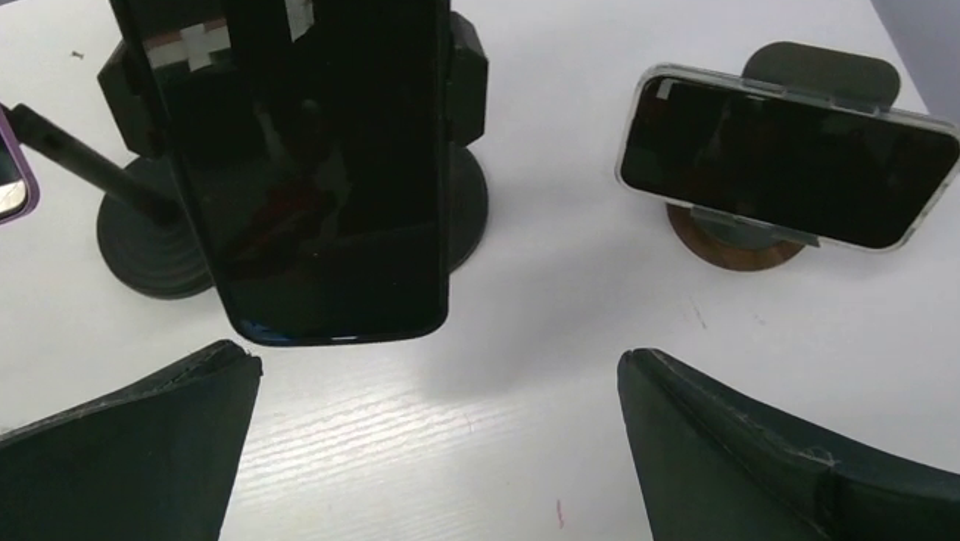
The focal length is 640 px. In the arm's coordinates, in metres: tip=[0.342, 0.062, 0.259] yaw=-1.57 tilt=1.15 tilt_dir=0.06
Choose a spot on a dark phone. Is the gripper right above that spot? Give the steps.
Dark phone: at (298, 137)
Where the gripper would land: (491, 420)
Gap right in the picture ≈ -0.036 m
Gap up in the picture ≈ 0.058 m
Picture right, in the arm's axes = (cos(yaw), sin(yaw)) = (cos(-1.57), sin(-1.57)) = (0.001, -1.000)
Picture up, in the arm's axes = (-sin(yaw), cos(yaw)) = (1.000, 0.001)
Move = gap right × picture right + gap up × picture up = -0.036 × (0.001, -1.000) + 0.058 × (1.000, 0.001) = (0.058, 0.036) m
Goal = tip + move = (0.342, 0.062) + (0.058, 0.036) = (0.400, 0.098) m
Length of the move = √(0.058² + 0.036²) = 0.068 m
Lined up (within 0.02 m)? 0.068 ≥ 0.02, so no
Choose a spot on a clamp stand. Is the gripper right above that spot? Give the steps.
Clamp stand: at (466, 78)
Where the gripper would land: (491, 420)
Gap right in the picture ≈ 0.008 m (measured parallel to the ground, though from here the point appears left of the landing spot)
Gap up in the picture ≈ 0.070 m
Picture right, in the arm's axes = (cos(yaw), sin(yaw)) = (cos(-1.57), sin(-1.57)) = (0.001, -1.000)
Picture up, in the arm's axes = (-sin(yaw), cos(yaw)) = (1.000, 0.001)
Move = gap right × picture right + gap up × picture up = 0.008 × (0.001, -1.000) + 0.070 × (1.000, 0.001) = (0.070, -0.008) m
Goal = tip + move = (0.342, 0.062) + (0.070, -0.008) = (0.412, 0.054) m
Length of the move = √(0.070² + (-0.008)²) = 0.070 m
Lined up (within 0.02 m)? 0.070 ≥ 0.02, so no
